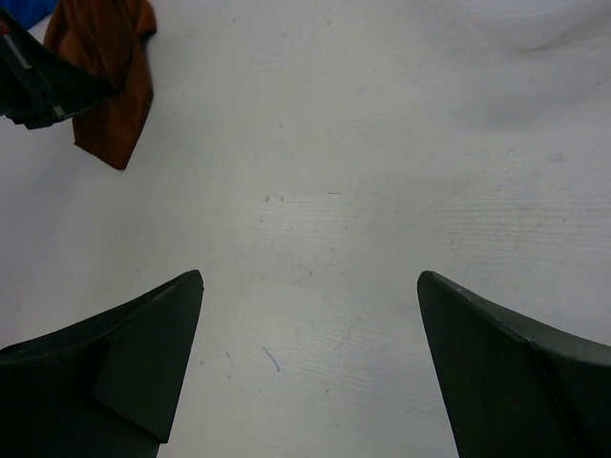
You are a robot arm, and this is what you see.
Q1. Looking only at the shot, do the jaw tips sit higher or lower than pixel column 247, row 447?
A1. Higher

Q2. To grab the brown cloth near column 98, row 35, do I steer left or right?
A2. Left

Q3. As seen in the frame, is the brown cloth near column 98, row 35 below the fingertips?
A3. No

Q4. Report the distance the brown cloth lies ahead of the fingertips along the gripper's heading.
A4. 13.7 inches

